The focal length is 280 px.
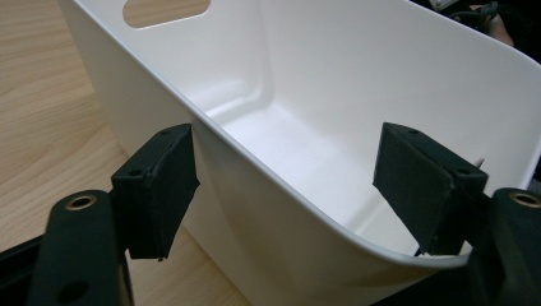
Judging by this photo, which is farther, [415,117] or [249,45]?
[249,45]

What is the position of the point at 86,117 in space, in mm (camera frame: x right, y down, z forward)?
(-184, -35, 273)

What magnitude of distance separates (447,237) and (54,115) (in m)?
0.330

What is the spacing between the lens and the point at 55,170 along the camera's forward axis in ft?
0.761

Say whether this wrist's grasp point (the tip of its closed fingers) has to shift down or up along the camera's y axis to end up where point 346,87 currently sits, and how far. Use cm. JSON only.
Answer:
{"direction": "up", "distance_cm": 5.7}

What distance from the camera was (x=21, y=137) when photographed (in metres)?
0.247

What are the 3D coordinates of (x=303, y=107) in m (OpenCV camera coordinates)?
(0.034, -0.048, 0.293)

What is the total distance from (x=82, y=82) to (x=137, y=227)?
0.306 m

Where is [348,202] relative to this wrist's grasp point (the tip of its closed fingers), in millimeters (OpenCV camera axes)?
(64, 47, 134)

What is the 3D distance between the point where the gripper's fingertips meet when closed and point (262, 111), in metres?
0.194

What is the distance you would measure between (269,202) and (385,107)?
19.0 centimetres

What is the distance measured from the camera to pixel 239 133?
276mm

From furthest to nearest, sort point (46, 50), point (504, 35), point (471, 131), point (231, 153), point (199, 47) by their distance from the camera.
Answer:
point (46, 50), point (504, 35), point (199, 47), point (471, 131), point (231, 153)

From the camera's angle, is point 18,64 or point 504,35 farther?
point 18,64

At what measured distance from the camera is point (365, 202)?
24.4 cm

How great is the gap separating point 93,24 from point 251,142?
0.163 m

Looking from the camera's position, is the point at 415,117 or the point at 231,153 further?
the point at 415,117

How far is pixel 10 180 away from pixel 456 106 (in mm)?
351

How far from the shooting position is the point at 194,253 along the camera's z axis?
0.674 feet

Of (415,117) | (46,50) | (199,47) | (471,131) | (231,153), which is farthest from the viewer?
(46,50)

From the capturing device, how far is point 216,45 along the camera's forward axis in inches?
10.74

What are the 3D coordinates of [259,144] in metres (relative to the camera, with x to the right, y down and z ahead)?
(-0.011, -0.008, 0.270)

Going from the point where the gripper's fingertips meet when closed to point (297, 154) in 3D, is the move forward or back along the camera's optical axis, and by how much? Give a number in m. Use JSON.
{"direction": "forward", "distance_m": 0.159}

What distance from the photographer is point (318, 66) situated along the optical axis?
0.270 metres

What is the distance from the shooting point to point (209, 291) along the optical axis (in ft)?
0.626

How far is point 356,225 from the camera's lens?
0.754ft

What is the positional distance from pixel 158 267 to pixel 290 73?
21.5 centimetres
